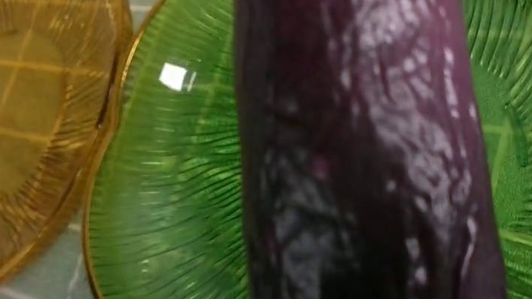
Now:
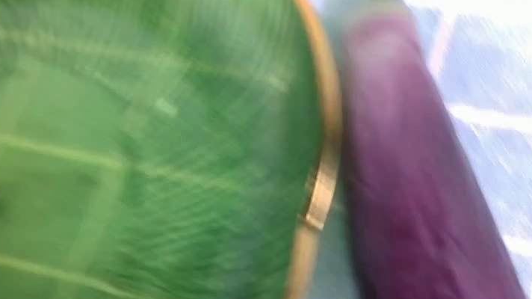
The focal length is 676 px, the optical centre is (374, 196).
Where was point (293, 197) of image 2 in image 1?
out of view
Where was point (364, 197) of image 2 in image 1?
out of view
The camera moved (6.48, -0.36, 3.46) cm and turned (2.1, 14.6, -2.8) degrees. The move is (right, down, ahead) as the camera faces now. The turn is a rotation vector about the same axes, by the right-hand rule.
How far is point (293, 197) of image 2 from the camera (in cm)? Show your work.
Match in image 1: out of view, so can't triangulate
Depth by eye ≈ 18.3 cm
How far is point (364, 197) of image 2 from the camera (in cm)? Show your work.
Match in image 1: out of view, so can't triangulate
Depth by eye ≈ 17.1 cm
